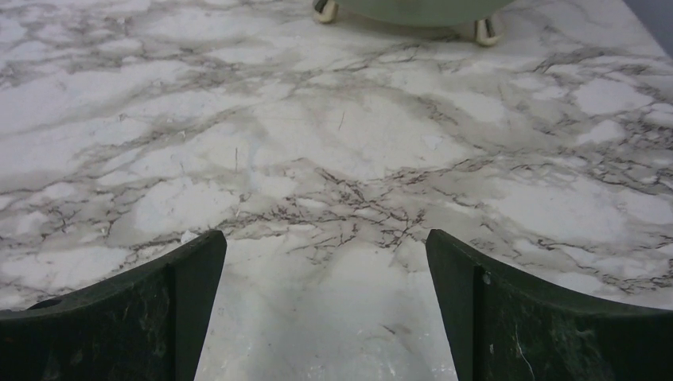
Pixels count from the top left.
> How far is the surface at 226,345 from where the picture was taken? No need to be exact.
Around 178 mm.
> What distance separates the surface at 357,351 from the surface at 431,351? No need to be exact.
37 mm or so.
> what is distance of the surface at 211,135 to the camera
No need to be exact.
It's 261 mm away.
> Give me the range from the camera to the surface at 121,38. No need to be exact.
About 339 mm.
> please estimate depth for the surface at 335,17
No need to be exact.
Around 334 mm.
> How much distance separates the camera from the surface at 357,351? No need to be exact.
It's about 174 mm away.
